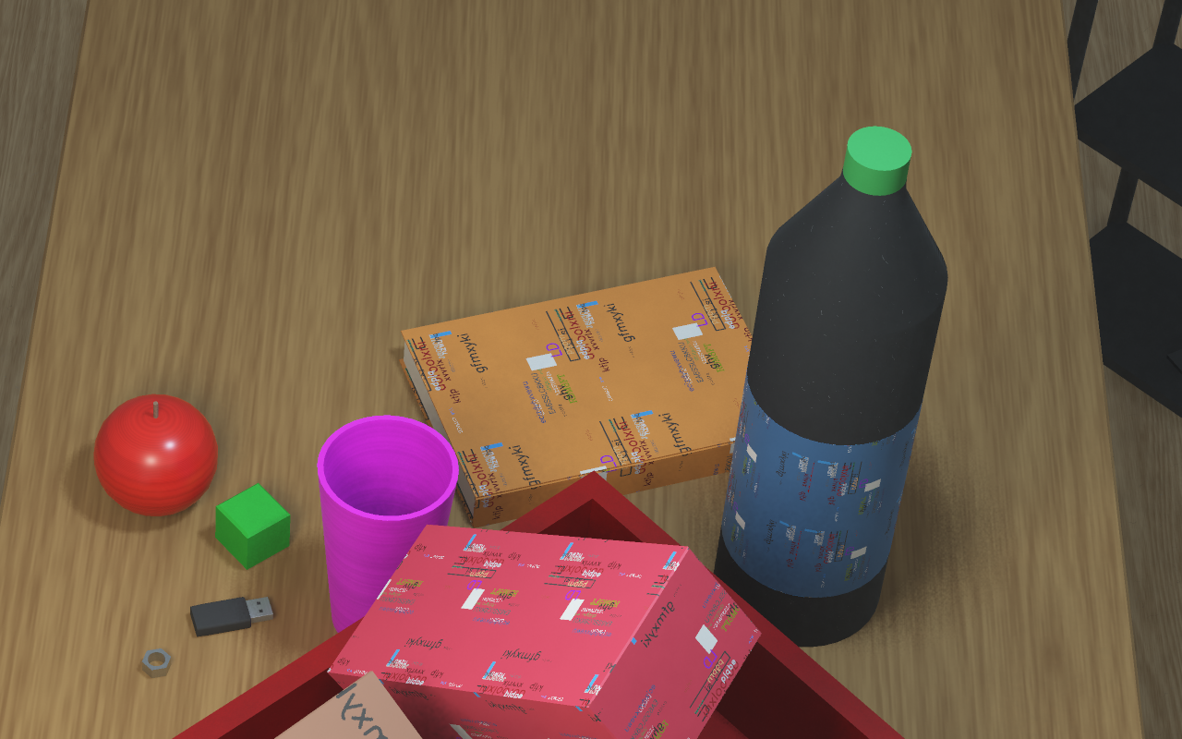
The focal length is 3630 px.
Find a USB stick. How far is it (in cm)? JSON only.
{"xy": [229, 615], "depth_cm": 184.5}
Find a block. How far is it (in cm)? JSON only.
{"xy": [252, 526], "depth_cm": 186.1}
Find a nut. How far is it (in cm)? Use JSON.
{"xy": [159, 657], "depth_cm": 182.8}
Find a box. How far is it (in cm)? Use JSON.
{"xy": [549, 637], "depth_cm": 162.4}
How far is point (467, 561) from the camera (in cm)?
170.5
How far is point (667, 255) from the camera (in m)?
2.061
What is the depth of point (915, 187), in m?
2.117
